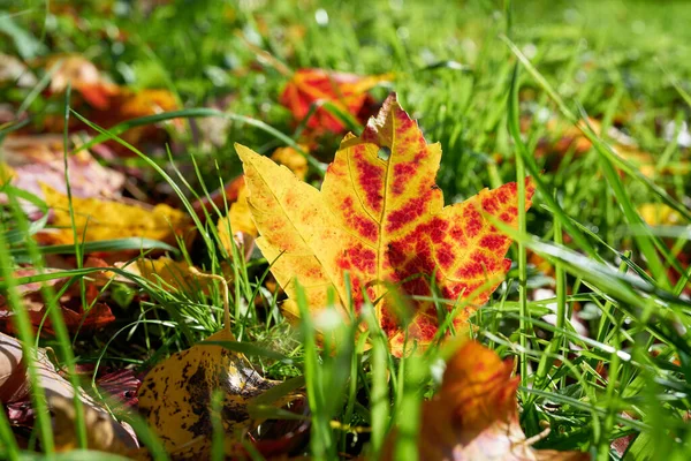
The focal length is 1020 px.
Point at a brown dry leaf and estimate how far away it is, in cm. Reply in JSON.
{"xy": [194, 397], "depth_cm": 27.1}
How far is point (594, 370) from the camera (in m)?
0.28
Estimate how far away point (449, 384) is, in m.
0.23
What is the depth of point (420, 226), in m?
0.28
